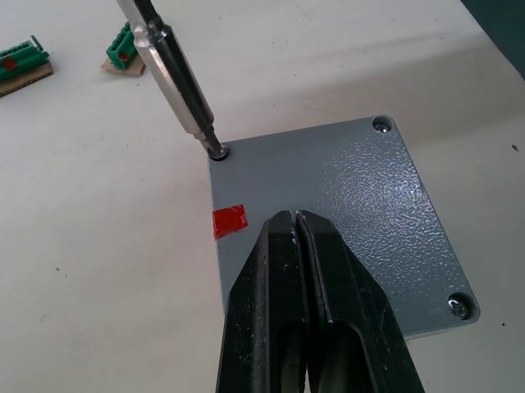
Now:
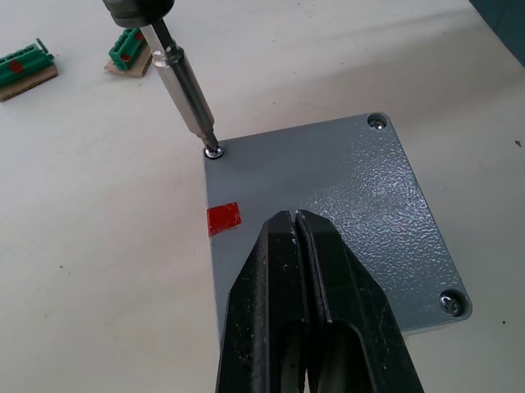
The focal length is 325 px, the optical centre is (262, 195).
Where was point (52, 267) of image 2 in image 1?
[49, 272]
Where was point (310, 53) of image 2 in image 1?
[312, 56]
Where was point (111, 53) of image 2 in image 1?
[108, 52]
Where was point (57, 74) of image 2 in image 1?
[52, 72]
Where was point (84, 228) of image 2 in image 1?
[82, 231]
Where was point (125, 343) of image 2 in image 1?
[126, 351]
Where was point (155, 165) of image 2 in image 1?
[155, 168]
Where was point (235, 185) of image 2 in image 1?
[244, 190]
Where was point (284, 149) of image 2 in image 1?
[293, 153]
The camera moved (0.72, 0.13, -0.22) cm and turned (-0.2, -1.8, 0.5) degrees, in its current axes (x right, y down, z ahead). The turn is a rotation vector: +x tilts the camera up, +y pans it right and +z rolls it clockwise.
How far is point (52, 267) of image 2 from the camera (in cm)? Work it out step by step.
In image 1: (49, 272)
Lens distortion: small
Without the rotation = (49, 272) rotated by (0.2, 1.8, -0.5) degrees = (64, 271)
Shift in x = 64 - 52 = 12 px
Pixels from centre = 64 - 262 = -198 px
Depth = (focal length · move right - pixels from centre · move ahead) / shift = (325 · 0.72 - (-198) · (-0.22)) / 12 = (234 - 43.56) / 12 = 190.44 / 12 = 15.9 cm
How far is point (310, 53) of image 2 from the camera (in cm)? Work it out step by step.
In image 1: (312, 56)
Lens distortion: small
Without the rotation = (312, 56) rotated by (0.2, 1.8, -0.5) degrees = (321, 53)
Shift in x = 321 - 310 = 11 px
Pixels from centre = 321 - 262 = 59 px
Depth = (focal length · move right - pixels from centre · move ahead) / shift = (325 · 0.72 - 59 · (-0.22)) / 11 = (234 - (-12.98)) / 11 = 246.98 / 11 = 22.5 cm
